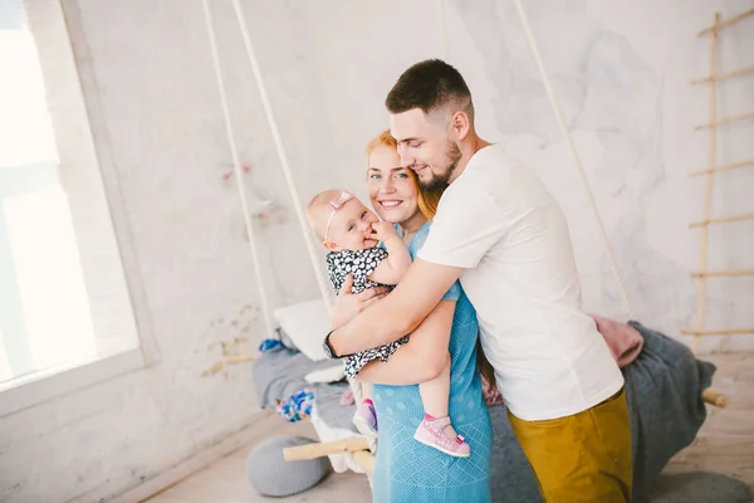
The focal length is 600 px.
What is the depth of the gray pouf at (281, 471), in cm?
285.2
